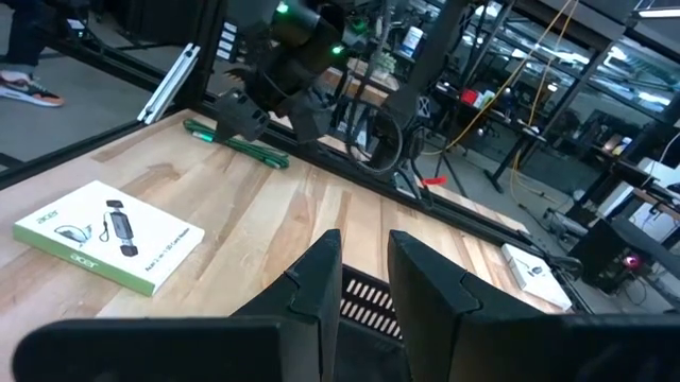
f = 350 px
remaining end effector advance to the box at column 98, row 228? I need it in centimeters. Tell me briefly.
Approximately 16.1 centimeters.
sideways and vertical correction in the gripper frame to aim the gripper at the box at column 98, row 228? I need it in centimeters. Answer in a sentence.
It's 21.2 centimeters left and 7.8 centimeters down.
